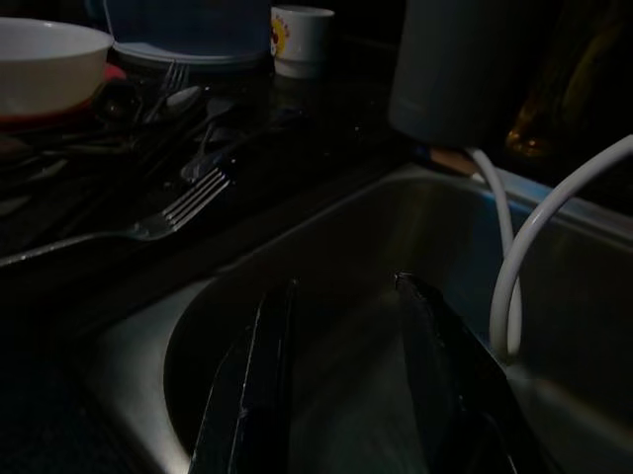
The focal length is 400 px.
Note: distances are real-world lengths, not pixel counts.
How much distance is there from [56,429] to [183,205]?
0.146 meters

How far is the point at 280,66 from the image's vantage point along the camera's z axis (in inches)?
22.50

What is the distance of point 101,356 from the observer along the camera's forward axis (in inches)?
7.62

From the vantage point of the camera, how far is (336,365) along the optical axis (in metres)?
0.436

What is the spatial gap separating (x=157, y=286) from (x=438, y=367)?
197 mm

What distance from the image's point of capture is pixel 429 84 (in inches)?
15.42

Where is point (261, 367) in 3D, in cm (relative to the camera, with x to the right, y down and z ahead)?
(-1.0, 2.5, 7.2)

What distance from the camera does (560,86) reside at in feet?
1.225

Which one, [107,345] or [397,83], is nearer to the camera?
[107,345]

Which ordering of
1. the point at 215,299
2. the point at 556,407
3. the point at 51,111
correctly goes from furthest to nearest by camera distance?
1. the point at 556,407
2. the point at 51,111
3. the point at 215,299

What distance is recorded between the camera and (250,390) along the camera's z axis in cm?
6.8

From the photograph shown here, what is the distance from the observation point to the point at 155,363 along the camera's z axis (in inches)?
7.70

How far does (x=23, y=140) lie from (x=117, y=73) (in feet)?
0.457

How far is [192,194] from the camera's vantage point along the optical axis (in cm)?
26.3

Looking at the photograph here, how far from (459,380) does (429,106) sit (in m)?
0.374

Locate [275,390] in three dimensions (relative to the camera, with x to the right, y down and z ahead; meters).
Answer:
(-0.007, 0.028, 0.068)

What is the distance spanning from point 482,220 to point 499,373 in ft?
1.203

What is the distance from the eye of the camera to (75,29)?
1.178 ft

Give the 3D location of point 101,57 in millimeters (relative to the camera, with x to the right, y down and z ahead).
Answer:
(-178, -140, 333)

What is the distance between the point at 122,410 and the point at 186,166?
0.174m

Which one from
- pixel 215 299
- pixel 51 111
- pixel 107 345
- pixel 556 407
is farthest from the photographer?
pixel 556 407

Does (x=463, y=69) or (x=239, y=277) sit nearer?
(x=239, y=277)

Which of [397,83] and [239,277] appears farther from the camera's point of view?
[397,83]
